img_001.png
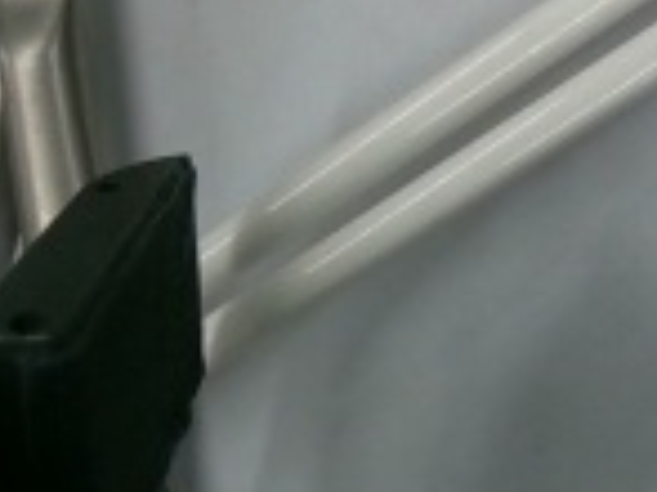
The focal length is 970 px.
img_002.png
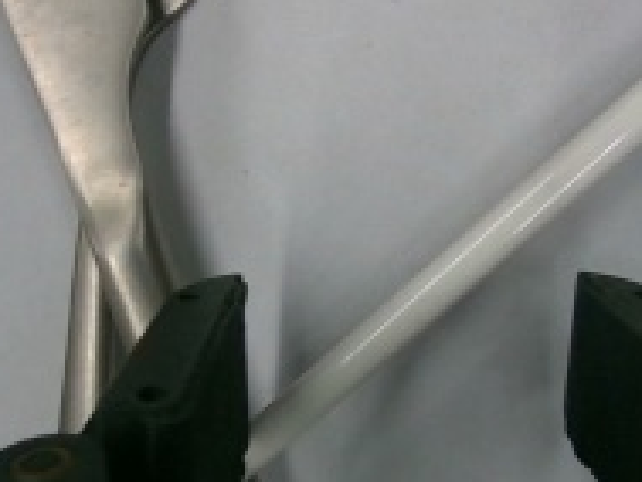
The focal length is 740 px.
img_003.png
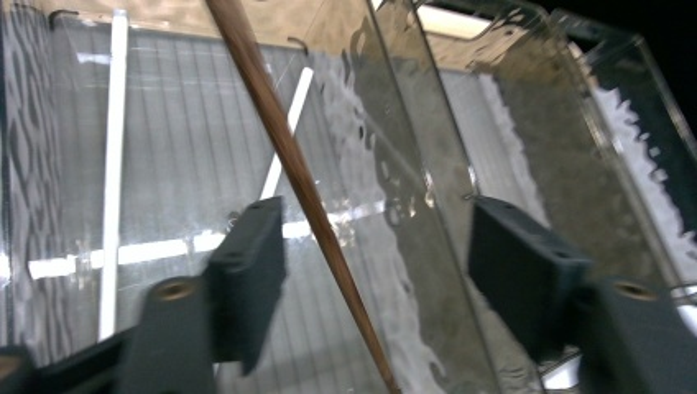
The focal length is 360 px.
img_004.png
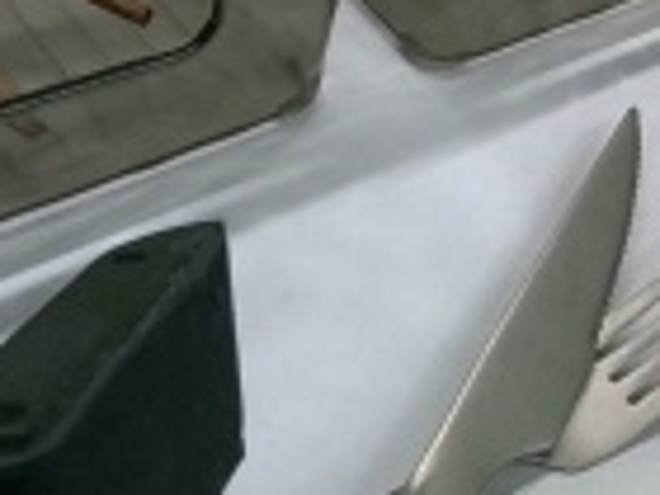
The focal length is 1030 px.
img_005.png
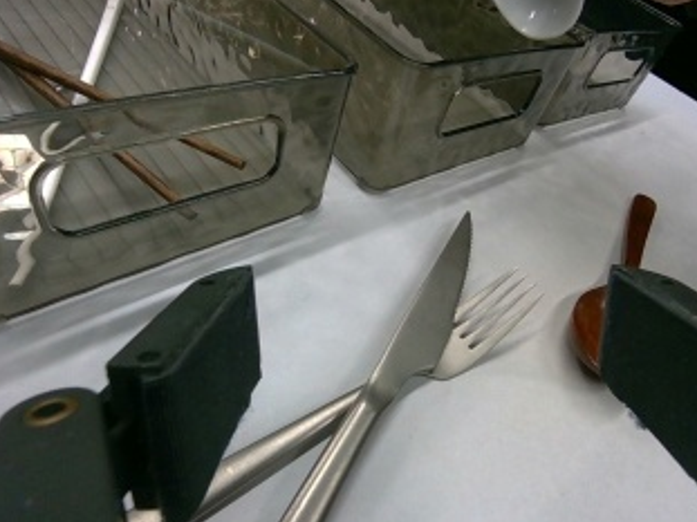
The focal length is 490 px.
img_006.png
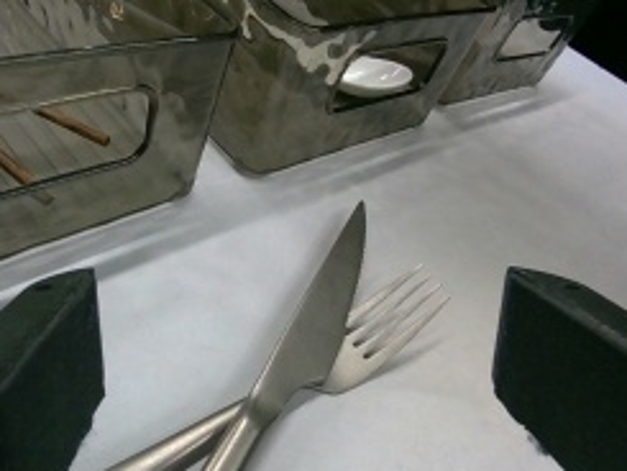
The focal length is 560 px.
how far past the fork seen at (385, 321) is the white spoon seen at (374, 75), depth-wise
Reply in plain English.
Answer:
The front-to-back separation from the fork seen at (385, 321) back to the white spoon seen at (374, 75) is 0.047 m.
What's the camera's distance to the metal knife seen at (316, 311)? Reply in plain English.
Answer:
The distance from the camera to the metal knife seen at (316, 311) is 0.204 m.
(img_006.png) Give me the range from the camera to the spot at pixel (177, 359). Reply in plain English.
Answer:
The distance from the camera to the spot at pixel (177, 359) is 0.181 m.
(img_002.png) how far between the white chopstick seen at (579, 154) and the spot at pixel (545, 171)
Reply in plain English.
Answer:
Taking depth into account, the white chopstick seen at (579, 154) and the spot at pixel (545, 171) are 0.005 m apart.
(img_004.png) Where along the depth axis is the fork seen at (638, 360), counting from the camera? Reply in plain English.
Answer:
The fork seen at (638, 360) has a depth from the camera of 0.212 m.
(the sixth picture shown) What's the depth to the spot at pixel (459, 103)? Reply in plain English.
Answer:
The camera is separated from the spot at pixel (459, 103) by 0.401 m.
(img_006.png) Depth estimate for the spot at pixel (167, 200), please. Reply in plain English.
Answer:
The distance from the camera to the spot at pixel (167, 200) is 0.228 m.
